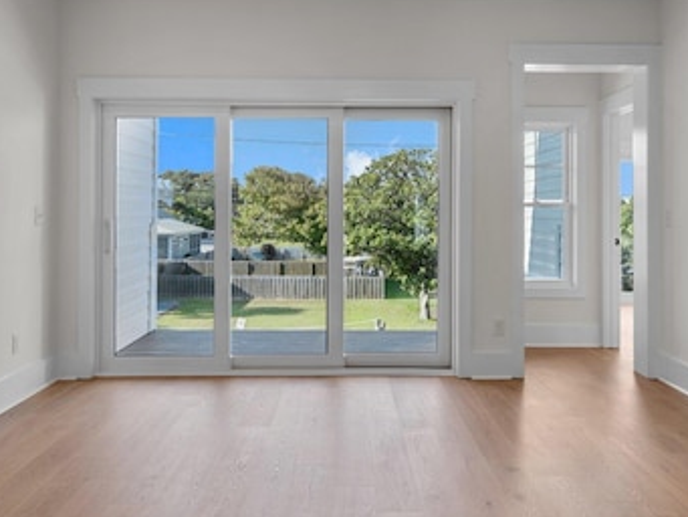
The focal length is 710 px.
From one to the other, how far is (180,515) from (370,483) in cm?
78

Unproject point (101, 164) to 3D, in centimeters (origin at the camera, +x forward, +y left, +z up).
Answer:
(502, 171, 67)

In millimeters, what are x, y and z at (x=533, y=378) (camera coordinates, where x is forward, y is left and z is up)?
(5009, -1321, -824)

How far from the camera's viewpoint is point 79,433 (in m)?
3.80

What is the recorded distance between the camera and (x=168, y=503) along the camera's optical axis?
2888mm

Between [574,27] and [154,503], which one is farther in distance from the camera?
[574,27]

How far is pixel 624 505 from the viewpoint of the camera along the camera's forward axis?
2.85m

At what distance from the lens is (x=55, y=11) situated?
478 centimetres

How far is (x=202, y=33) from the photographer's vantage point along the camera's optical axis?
486 centimetres

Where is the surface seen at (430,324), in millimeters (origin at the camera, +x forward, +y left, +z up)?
(5226, -634, -468)

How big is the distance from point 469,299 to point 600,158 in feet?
6.77

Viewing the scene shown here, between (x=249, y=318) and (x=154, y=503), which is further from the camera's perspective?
(x=249, y=318)

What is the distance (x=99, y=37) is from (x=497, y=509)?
13.0ft

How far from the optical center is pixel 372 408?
13.8 feet

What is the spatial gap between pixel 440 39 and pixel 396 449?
2.84 m

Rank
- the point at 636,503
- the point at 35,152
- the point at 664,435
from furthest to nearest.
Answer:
1. the point at 35,152
2. the point at 664,435
3. the point at 636,503

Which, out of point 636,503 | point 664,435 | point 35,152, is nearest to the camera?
point 636,503

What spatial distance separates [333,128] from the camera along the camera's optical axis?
504cm

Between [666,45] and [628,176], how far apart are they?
18.6 ft

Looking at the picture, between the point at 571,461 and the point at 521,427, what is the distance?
53cm

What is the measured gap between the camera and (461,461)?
3340 mm

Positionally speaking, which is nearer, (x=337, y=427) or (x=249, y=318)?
(x=337, y=427)

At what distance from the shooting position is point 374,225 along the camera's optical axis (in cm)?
515
